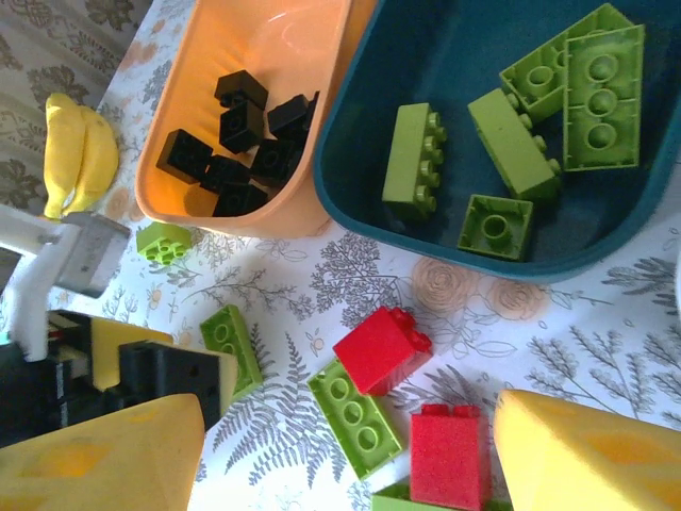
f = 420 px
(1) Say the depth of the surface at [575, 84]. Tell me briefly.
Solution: The surface at [575, 84] sits 8.1 inches from the camera.
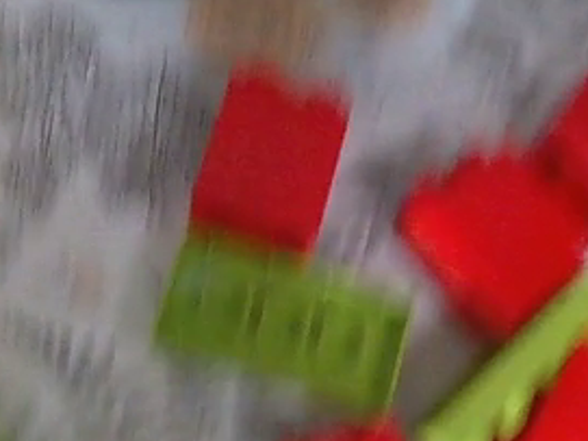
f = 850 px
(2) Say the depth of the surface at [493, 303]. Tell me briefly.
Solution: The surface at [493, 303] sits 8.2 inches from the camera.
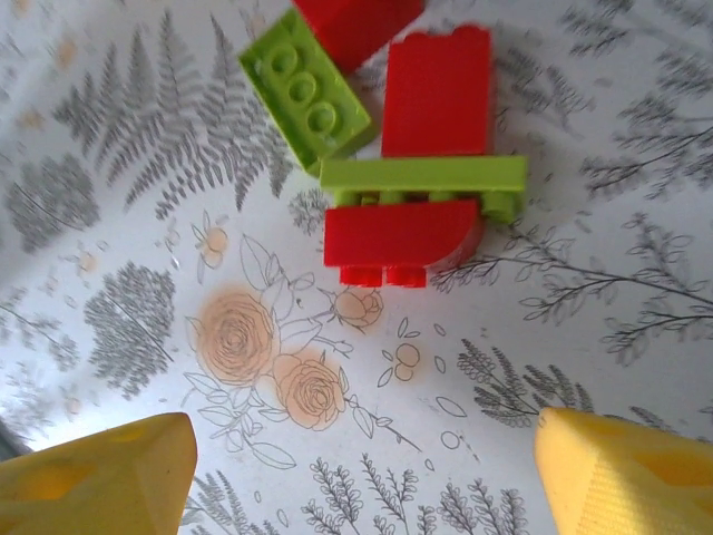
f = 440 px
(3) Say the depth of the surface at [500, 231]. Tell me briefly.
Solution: The surface at [500, 231] sits 5.9 inches from the camera.
